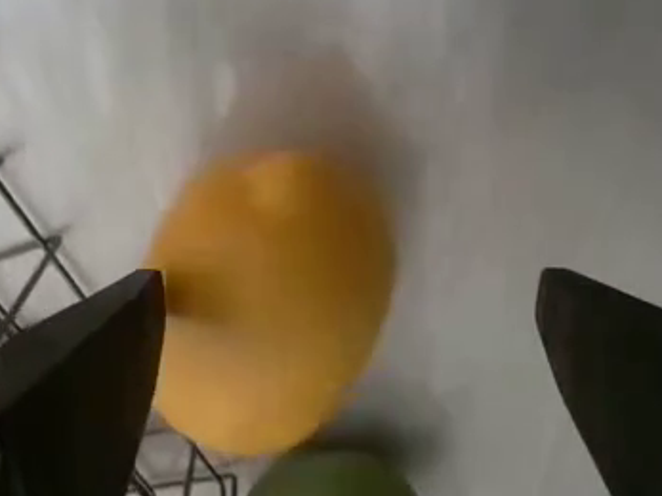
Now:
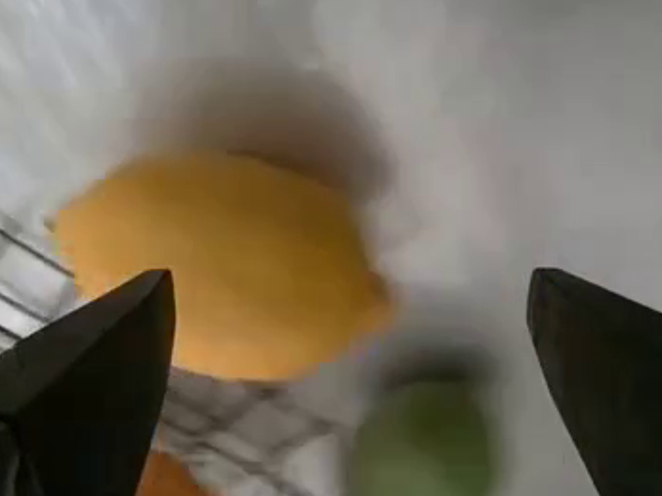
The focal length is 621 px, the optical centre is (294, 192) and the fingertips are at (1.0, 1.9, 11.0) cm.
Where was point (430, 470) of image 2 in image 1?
out of view
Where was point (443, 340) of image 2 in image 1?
[391, 418]
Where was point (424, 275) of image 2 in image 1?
[396, 351]
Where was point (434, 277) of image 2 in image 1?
[404, 354]
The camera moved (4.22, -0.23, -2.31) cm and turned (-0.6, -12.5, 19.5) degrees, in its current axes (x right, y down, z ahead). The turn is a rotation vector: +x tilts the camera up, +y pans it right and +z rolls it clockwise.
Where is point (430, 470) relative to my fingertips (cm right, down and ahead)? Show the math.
In image 1: out of view, so can't triangulate
Estimated depth ≈ 18.0 cm
Right of the camera = (x − centre x) × depth ÷ focal length = (430 − 294) × 18.0 ÷ 621 = 3.9 cm
Down from the camera = (y − centre y) × depth ÷ focal length = (470 − 192) × 18.0 ÷ 621 = 8.1 cm
From the fingertips = (right, down, depth) − fingertips = (3.9, 8.1, 18.0) − (1.0, 1.9, 11.0) = (2.9, 6.2, 7.0) cm
Would closing now pinch that exact spot? no
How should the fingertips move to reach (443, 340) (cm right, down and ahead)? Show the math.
In image 1: (391, 418)
Lens distortion: small
Without the rotation = (391, 418) rotated by (0.6, 12.5, -19.5) degrees = (610, 355)
Parallax in x = 610 − 443 = 167 px
Pixels from centre = 610 − 294 = 316 px
Depth = (focal length × move right − pixels from centre × move ahead) ÷ parallax = (621 × 4.22 − 316 × (-2.31)) ÷ 167 = (2620.62 − (-729.96)) ÷ 167 = 3350.58 ÷ 167 = 20.1 cm
Right of the camera = (x − centre x) × depth ÷ focal length = (443 − 294) × 20.1 ÷ 621 = 4.8 cm
Down from the camera = (y − centre y) × depth ÷ focal length = (340 − 192) × 20.1 ÷ 621 = 4.8 cm
From the fingertips = (right, down, depth) − fingertips = (4.8, 4.8, 20.1) − (1.0, 1.9, 11.0) = (3.8, 2.9, 9.1) cm
Would closing now pinch that exact spot? no
